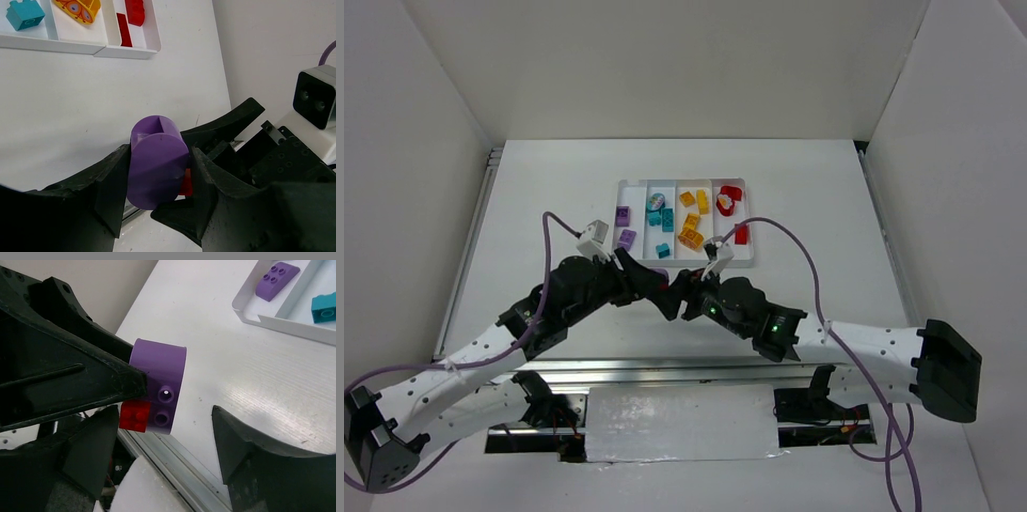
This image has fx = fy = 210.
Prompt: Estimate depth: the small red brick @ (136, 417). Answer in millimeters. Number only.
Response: 113

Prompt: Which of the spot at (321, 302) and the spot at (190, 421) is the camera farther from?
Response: spot at (190, 421)

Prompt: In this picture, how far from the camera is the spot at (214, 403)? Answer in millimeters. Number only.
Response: 341

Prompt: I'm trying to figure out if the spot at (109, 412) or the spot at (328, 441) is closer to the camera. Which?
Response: spot at (109, 412)

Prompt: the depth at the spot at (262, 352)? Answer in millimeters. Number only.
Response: 319

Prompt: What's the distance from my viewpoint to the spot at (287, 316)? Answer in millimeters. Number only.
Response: 308

